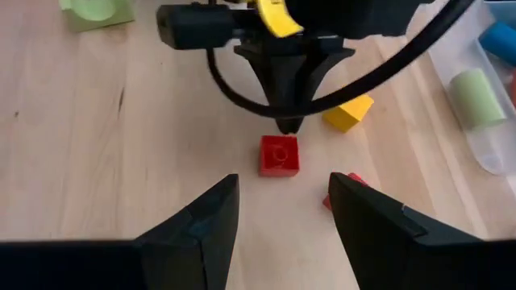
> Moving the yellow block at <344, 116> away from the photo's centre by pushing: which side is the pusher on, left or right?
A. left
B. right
A
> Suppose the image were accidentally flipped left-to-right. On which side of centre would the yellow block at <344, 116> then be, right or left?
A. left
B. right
A
